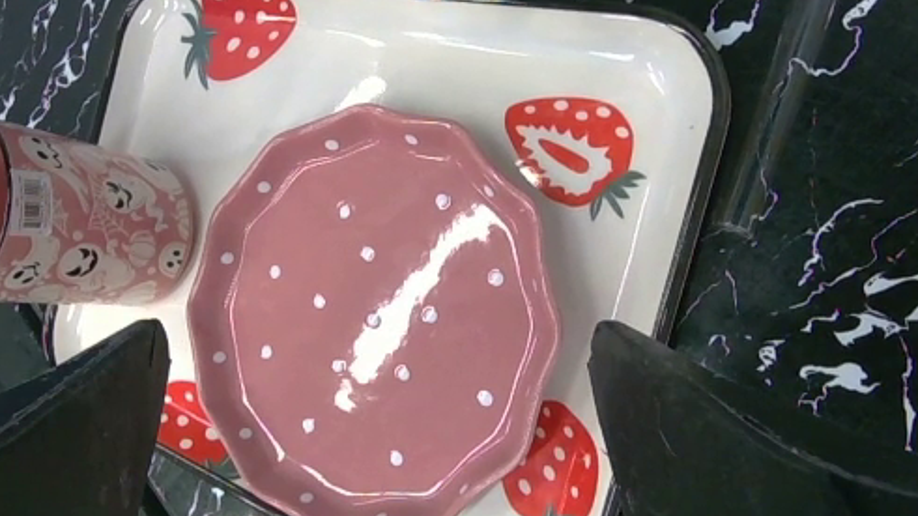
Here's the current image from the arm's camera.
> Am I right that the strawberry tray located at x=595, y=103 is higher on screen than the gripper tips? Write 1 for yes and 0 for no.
1.
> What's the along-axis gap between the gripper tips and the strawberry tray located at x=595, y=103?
164 mm.
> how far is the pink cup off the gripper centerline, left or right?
Left: 158 mm.
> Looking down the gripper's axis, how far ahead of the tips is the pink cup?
133 mm.
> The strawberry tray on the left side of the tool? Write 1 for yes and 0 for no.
0
